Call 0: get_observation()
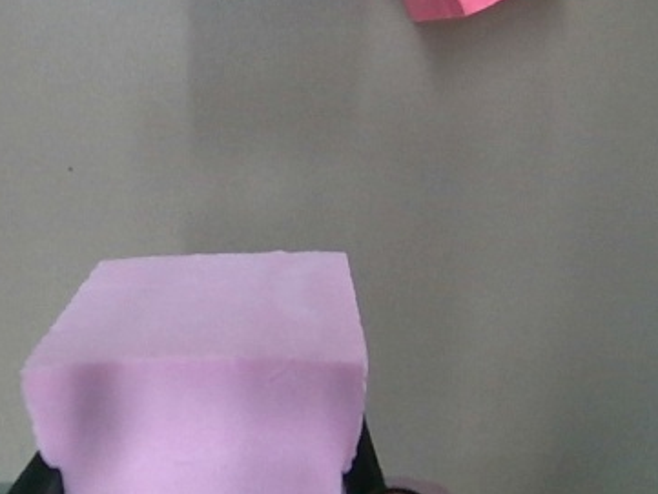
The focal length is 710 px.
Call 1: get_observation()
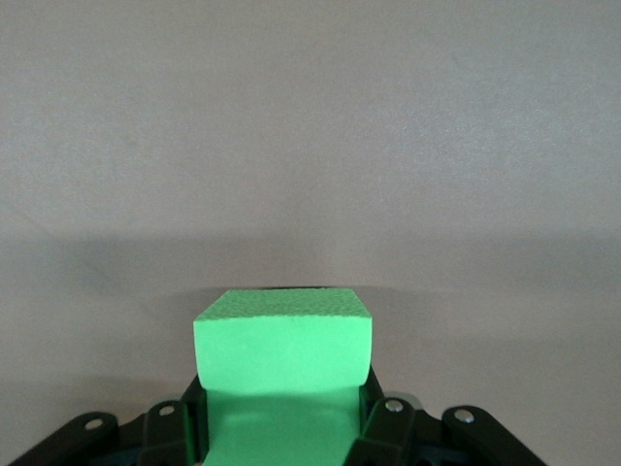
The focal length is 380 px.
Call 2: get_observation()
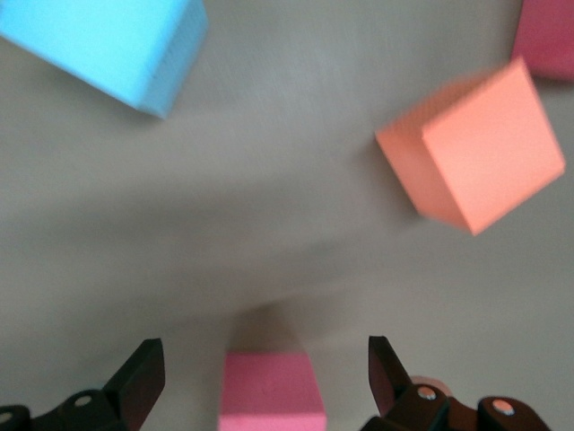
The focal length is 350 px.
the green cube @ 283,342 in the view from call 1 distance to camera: 13 cm
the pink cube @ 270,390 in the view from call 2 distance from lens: 21 cm
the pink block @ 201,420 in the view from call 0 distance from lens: 13 cm
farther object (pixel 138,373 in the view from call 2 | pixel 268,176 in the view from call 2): pixel 268,176 in the view from call 2
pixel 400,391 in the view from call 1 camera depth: 21 cm
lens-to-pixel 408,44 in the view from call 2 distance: 21 cm
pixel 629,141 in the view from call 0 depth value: 31 cm
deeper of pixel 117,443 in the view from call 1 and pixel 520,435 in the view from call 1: pixel 520,435 in the view from call 1
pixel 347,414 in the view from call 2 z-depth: 26 cm
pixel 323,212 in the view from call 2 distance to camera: 23 cm
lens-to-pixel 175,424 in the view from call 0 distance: 13 cm
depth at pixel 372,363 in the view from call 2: 14 cm
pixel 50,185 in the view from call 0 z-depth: 27 cm
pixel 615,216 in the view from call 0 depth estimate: 31 cm
